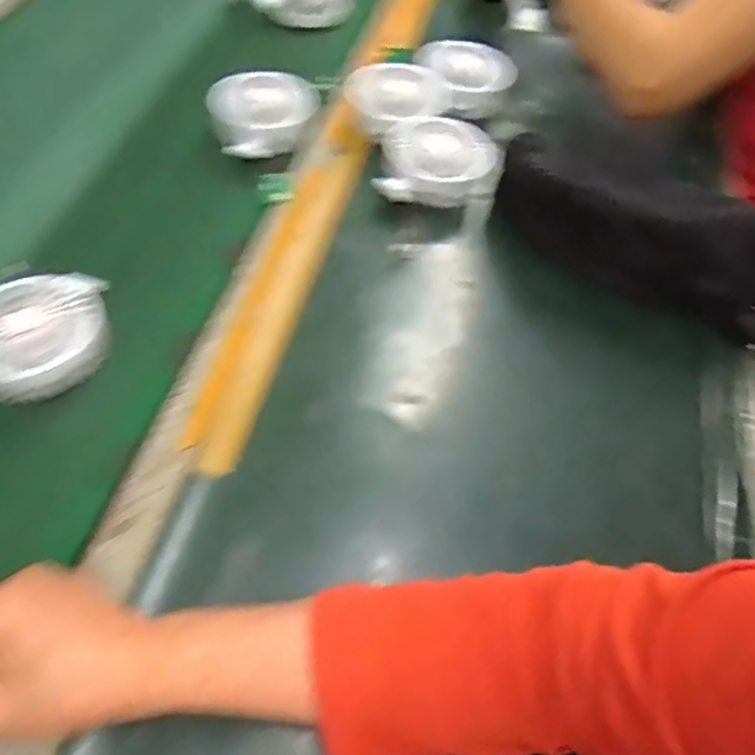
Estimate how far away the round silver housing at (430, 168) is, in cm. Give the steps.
Endpoints: (372, 179), (499, 178)
Actual size ≈ 11.6 cm
Size in the image = sqrt((499 - 372)^2 + (179 - 178)^2) = 127 px
Focal length ≈ 630 px
Depth = focal length * actual size / size in the image = 630 * 11.6 / 127 = 57.5 cm
